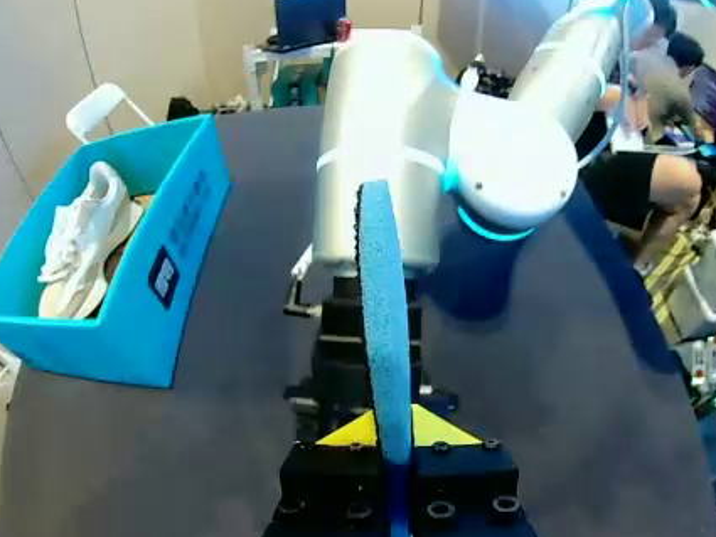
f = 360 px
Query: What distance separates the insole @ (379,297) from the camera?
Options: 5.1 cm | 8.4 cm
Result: 8.4 cm
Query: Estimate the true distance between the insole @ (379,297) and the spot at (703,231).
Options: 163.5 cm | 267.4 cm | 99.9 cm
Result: 267.4 cm
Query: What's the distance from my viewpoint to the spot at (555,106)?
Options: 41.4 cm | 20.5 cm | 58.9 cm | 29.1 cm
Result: 29.1 cm
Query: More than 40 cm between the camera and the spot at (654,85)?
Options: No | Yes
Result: Yes
